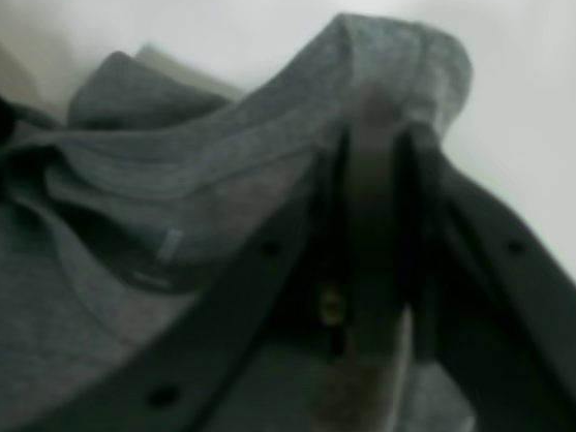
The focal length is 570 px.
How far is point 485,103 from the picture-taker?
0.709 ft

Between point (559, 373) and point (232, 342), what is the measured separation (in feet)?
0.12

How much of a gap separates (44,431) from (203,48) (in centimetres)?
22.6

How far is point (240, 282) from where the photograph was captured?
81mm

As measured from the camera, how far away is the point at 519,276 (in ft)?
0.24

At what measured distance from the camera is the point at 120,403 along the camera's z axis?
6.2 cm

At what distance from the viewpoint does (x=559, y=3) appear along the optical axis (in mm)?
212

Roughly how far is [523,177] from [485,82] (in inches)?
1.67

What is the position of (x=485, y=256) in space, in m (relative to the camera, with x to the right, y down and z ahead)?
(0.028, 0.006, 0.077)

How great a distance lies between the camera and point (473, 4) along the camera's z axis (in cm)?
22.4

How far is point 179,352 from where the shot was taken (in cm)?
6.9

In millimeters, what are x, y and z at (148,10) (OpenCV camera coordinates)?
(-63, -96, 277)

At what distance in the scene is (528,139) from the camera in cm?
20.8

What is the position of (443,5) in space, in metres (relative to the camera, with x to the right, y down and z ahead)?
(0.065, -0.089, 0.228)

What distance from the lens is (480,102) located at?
0.22 meters
